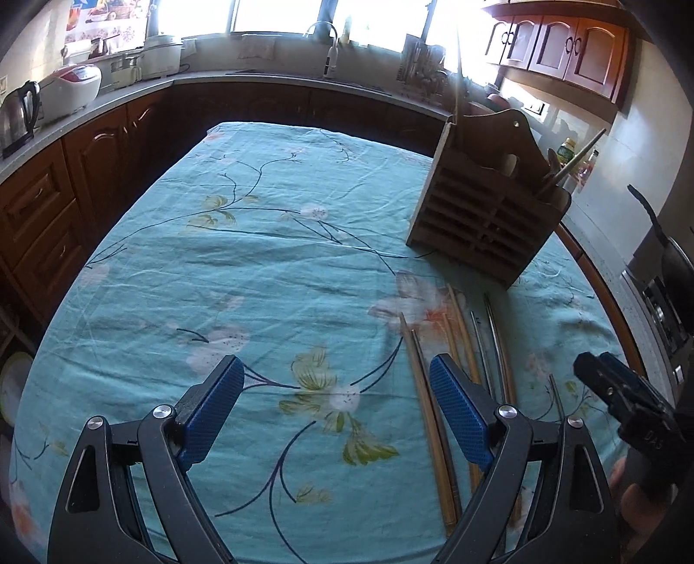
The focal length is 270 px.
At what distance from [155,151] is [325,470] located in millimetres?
1392

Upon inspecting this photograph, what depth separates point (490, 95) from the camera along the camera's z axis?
114.4 centimetres

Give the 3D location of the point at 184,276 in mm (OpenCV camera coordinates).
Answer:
(-120, -7, 192)

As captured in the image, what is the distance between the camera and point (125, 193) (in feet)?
2.713

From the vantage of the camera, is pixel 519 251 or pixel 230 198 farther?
pixel 230 198

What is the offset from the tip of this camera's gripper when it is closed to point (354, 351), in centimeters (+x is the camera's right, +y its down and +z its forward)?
(1.4, 1.1, 5.1)

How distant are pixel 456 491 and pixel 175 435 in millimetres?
166

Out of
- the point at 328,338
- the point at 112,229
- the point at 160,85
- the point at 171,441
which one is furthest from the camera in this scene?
the point at 160,85

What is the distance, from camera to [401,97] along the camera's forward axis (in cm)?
106.9

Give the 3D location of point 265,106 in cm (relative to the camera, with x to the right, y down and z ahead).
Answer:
(-31.3, -81.6, 100.2)

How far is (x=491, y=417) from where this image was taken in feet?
0.222

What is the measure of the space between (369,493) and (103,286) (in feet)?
0.814

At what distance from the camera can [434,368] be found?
113 millimetres

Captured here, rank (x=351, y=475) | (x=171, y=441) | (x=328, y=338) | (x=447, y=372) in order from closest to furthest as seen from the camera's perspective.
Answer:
(x=171, y=441) < (x=447, y=372) < (x=351, y=475) < (x=328, y=338)

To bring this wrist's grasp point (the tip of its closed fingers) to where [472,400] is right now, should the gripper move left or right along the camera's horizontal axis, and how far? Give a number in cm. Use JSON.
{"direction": "right", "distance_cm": 4.8}

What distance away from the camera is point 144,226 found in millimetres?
218

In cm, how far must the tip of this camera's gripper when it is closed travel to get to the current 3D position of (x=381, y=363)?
6.2

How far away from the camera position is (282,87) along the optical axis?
93.6cm

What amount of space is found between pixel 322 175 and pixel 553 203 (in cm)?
29.6

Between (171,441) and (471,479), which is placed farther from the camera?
(471,479)

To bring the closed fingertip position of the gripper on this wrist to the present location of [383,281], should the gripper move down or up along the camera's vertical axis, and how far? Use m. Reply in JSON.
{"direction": "up", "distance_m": 0.038}

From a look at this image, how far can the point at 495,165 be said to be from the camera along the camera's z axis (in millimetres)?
229

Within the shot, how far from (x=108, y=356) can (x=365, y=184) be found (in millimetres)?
360

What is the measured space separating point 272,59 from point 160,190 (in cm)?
156.0

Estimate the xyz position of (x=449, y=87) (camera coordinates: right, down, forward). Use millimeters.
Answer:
(682, -1164, 1152)

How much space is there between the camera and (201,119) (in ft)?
3.331
